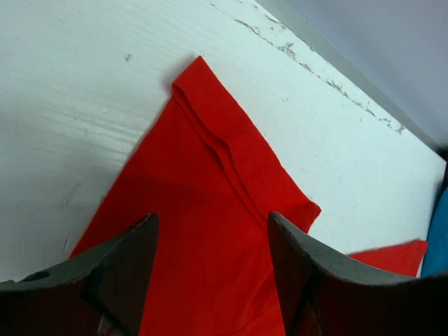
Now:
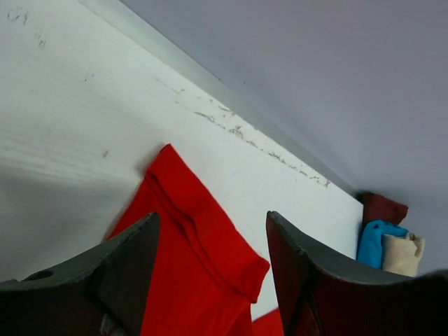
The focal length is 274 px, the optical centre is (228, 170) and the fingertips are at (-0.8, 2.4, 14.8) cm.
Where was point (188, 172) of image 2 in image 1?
[223, 92]
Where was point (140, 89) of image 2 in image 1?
out of view
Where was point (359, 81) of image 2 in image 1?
out of view
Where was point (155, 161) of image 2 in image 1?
[183, 74]
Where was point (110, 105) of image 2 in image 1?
[130, 1]
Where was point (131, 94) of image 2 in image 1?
out of view
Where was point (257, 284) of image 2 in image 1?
[305, 227]
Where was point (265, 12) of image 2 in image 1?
out of view
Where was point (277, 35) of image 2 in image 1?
out of view
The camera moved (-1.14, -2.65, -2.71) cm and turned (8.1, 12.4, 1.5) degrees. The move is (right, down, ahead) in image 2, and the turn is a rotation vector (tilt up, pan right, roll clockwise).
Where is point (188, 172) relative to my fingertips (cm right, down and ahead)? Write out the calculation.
In image 1: (223, 92)
Lens distortion: small
Without the rotation = (223, 92) rotated by (-8.1, -12.4, -1.5) degrees = (162, 132)
Disparity in y = 132 − 172 = -40 px
Pixels from centre = 132 − 170 = -38 px
Depth = (focal length × move down − pixels from centre × move ahead) / disparity = (274 × (-2.65) − (-38) × (-2.71)) / (-40) = (-726.1 − 102.98) / (-40) = -829.08 / (-40) = 20.7 cm
Right of the camera = (x − centre x) × depth / focal length = (188 − 228) × 20.7 / 274 = -3.0 cm
Down from the camera = (y − centre y) × depth / focal length = (172 − 170) × 20.7 / 274 = 0.2 cm
Offset = (right, down, depth) − fingertips = (-3.0, 0.2, 20.7) − (-0.8, 2.4, 14.8) = (-2.2, -2.2, 5.9) cm
Between the fingers? no
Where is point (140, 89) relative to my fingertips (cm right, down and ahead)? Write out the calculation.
In image 1: out of view, so can't triangulate
Depth by eye ≈ 17.3 cm
Right of the camera = (x − centre x) × depth / focal length = (140 − 228) × 17.3 / 274 = -5.6 cm
Down from the camera = (y − centre y) × depth / focal length = (89 − 170) × 17.3 / 274 = -5.1 cm
Offset = (right, down, depth) − fingertips = (-5.6, -5.1, 17.3) − (-0.8, 2.4, 14.8) = (-4.8, -7.5, 2.5) cm
Between the fingers? no
